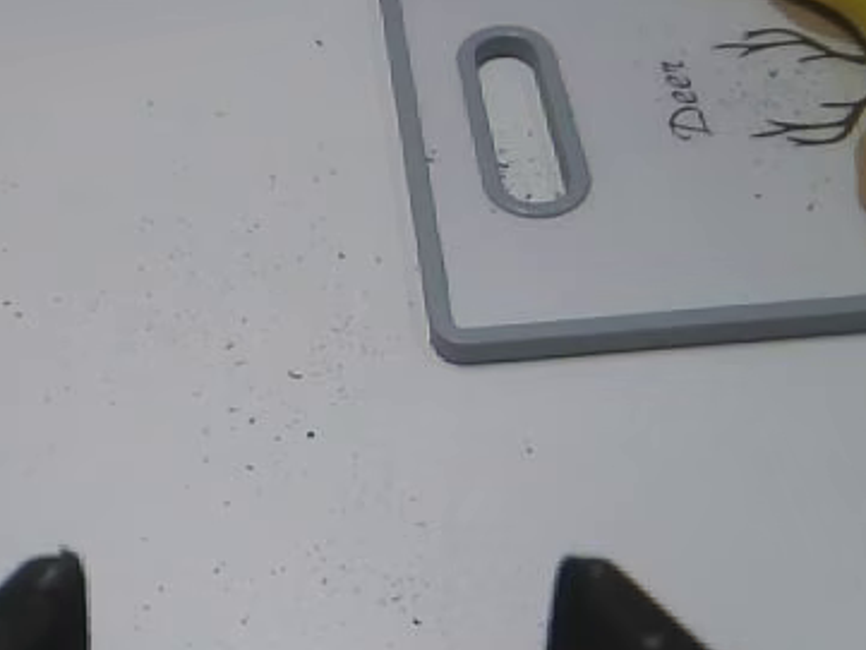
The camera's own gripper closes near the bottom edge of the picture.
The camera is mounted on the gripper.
gripper tip distance to the cutting board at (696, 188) ... 14.3 in.
